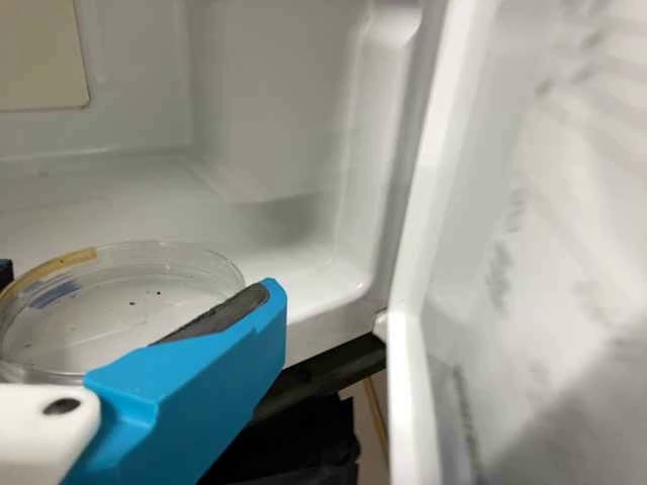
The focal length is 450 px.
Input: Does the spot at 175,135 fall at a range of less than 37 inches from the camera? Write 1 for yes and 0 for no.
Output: 1
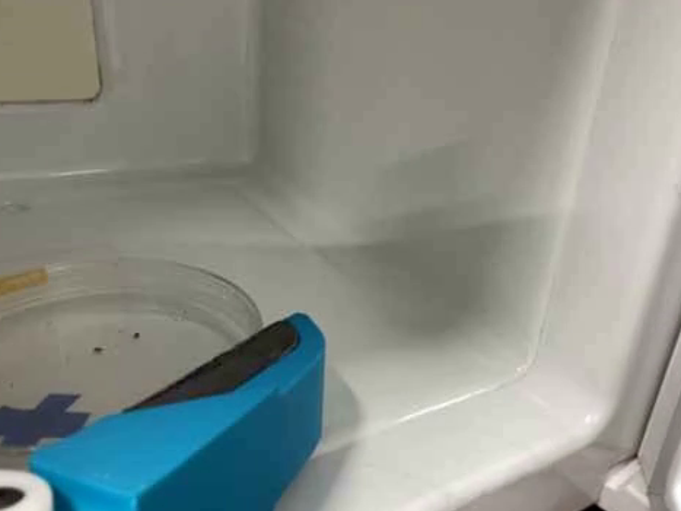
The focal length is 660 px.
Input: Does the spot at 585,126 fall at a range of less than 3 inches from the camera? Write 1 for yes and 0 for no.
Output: 0
